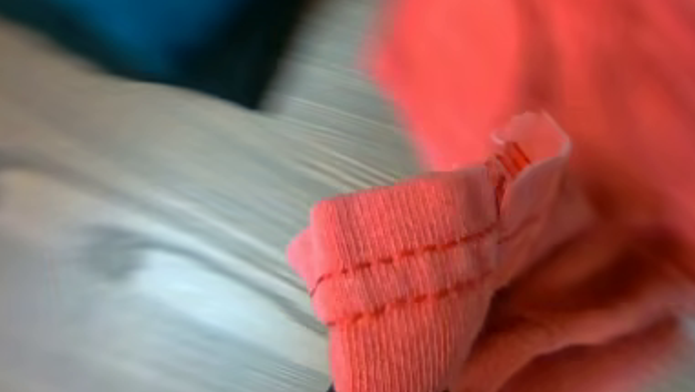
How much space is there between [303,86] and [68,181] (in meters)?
0.189

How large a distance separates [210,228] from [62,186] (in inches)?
4.54

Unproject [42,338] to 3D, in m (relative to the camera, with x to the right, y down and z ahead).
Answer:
(-0.229, 0.107, 0.470)

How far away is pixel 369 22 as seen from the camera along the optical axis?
0.365 m

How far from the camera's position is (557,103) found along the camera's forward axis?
35.1 cm

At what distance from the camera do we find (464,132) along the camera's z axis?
1.190 ft

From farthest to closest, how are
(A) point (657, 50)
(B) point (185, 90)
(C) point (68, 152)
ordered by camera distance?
(C) point (68, 152) → (B) point (185, 90) → (A) point (657, 50)

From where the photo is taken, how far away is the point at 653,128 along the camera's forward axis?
341 millimetres

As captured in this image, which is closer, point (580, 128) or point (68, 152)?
point (580, 128)

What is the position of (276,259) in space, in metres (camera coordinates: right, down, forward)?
(-0.047, 0.043, 0.412)

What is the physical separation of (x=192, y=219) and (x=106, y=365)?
13.8cm

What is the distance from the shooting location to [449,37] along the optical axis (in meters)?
0.355

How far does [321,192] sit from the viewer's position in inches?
15.53

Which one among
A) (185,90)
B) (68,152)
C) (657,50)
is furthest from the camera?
(68,152)

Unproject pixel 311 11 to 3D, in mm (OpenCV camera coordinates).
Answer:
(-22, -117, 372)

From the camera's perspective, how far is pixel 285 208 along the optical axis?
403 millimetres

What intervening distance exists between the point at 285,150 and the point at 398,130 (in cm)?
7.7

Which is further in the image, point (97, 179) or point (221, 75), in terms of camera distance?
point (97, 179)

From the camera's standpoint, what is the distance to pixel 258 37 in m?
0.376

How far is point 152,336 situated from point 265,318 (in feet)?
0.293

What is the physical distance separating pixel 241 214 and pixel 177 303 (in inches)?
3.34

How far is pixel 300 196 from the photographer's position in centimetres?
39.9

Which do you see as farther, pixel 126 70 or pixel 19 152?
pixel 19 152
